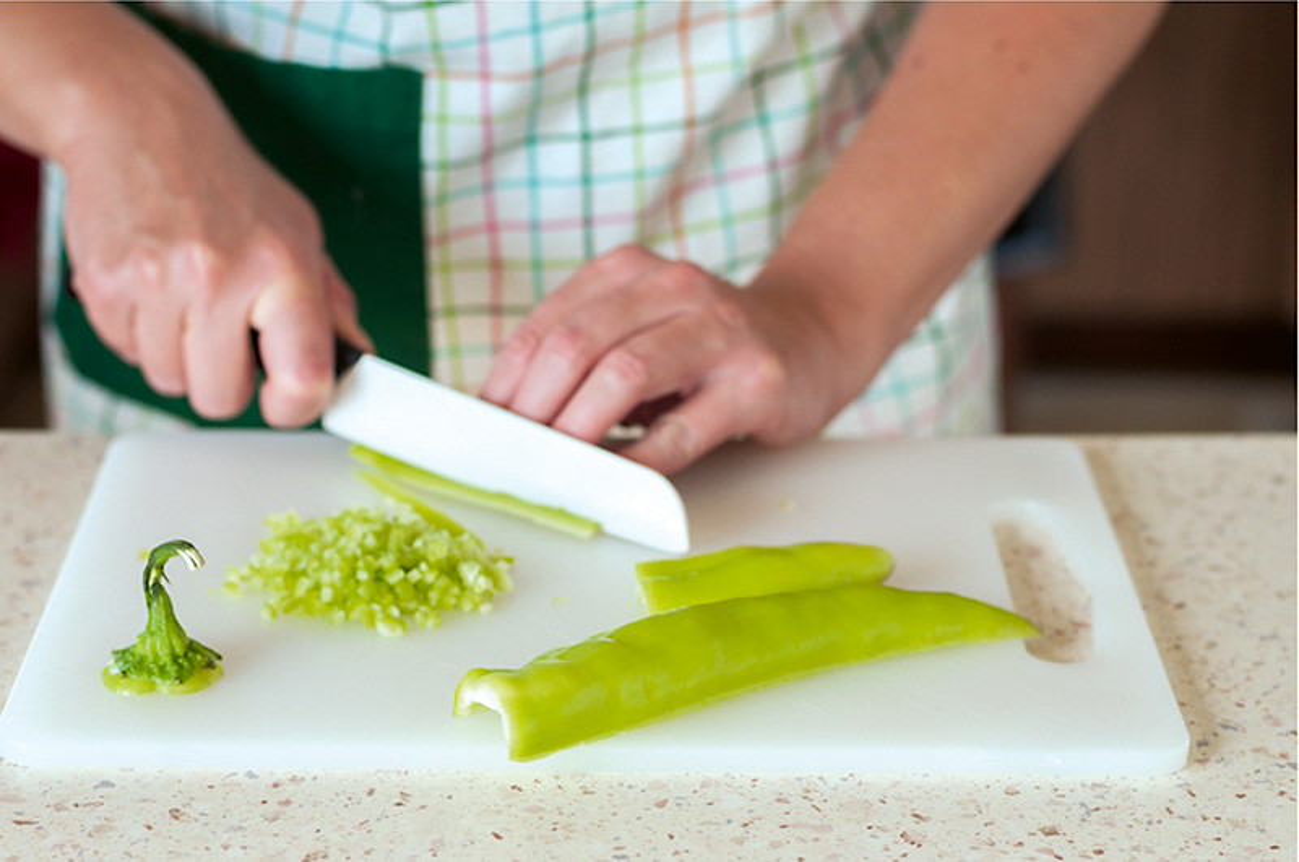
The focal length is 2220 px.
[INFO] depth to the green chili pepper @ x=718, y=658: 0.698 m
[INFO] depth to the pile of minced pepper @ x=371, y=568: 0.731 m
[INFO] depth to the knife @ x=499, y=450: 0.803 m
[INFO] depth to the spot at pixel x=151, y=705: 0.692 m
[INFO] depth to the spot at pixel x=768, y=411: 0.817 m
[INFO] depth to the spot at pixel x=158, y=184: 0.826 m
